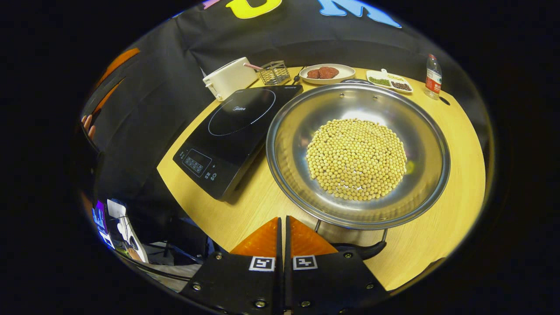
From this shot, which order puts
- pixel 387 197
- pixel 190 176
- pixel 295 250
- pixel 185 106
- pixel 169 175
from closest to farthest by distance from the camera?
pixel 295 250, pixel 387 197, pixel 190 176, pixel 169 175, pixel 185 106

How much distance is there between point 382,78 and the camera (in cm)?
32.1

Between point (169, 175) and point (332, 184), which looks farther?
point (169, 175)

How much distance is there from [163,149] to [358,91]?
1147mm

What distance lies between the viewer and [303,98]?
22.7 centimetres

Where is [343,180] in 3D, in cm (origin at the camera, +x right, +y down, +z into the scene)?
(9.0, 3.2, 18.9)

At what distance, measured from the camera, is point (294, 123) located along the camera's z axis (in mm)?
232

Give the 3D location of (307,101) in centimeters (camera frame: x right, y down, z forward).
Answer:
(4.7, -12.2, 23.0)

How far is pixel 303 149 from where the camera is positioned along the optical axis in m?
0.233

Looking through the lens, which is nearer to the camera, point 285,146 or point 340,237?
point 340,237

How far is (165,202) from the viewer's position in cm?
69.1

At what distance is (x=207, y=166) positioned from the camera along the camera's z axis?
25.2cm

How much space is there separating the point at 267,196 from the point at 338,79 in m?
0.417

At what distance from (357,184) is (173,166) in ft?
1.672

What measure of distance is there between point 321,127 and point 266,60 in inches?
26.85

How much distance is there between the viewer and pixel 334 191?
184mm

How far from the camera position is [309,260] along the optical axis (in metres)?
0.062

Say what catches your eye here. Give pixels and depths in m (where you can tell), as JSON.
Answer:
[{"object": "wide round steel pot", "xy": [358, 153], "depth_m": 0.202}, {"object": "round wooden desk", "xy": [455, 210]}, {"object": "flat black induction cooktop", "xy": [232, 131], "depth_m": 0.291}]
